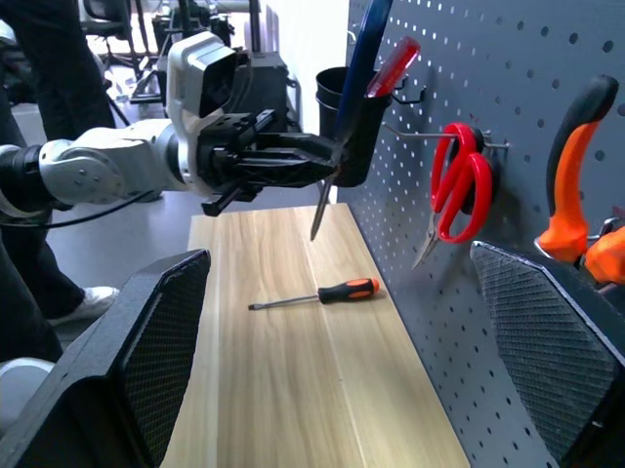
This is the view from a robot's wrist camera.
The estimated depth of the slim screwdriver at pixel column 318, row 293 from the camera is 52.2 cm.
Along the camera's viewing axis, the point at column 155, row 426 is 6.9 cm out.
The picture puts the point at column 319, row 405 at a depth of 39.4 cm.
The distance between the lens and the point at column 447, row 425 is 37.6 cm.
